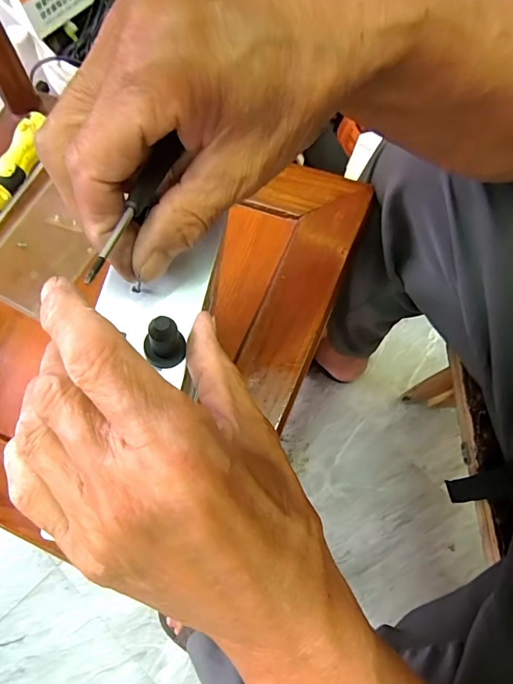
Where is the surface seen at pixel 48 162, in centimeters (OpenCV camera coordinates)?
(-8.4, -6.8, 17.3)

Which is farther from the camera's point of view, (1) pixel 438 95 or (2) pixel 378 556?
(2) pixel 378 556

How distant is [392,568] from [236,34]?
0.75 meters

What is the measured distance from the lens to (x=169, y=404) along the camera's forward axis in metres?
0.12

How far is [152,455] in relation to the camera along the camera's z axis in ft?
0.37

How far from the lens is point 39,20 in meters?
0.58

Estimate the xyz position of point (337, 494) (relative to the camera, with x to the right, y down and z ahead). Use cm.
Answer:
(14.8, 29.1, 71.1)

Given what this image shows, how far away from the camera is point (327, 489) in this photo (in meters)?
0.71

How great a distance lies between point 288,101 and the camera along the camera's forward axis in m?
0.18

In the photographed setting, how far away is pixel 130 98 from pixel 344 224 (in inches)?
11.86

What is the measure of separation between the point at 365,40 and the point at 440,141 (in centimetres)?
11.6

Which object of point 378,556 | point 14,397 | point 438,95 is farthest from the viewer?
point 378,556

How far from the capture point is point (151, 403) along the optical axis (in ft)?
0.39

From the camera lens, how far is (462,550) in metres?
0.67

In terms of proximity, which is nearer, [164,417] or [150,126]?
[164,417]

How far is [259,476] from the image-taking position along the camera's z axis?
135 mm

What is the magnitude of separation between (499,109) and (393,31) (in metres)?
0.10

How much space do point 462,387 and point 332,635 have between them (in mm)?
470

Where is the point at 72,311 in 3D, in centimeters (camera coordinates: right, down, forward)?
(-6.1, -0.8, 13.3)

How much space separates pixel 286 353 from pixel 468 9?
8.84 inches

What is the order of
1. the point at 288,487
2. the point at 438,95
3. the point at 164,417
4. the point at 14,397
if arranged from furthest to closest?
the point at 14,397, the point at 438,95, the point at 288,487, the point at 164,417

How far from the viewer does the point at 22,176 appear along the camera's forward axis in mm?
426

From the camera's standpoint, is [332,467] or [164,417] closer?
[164,417]
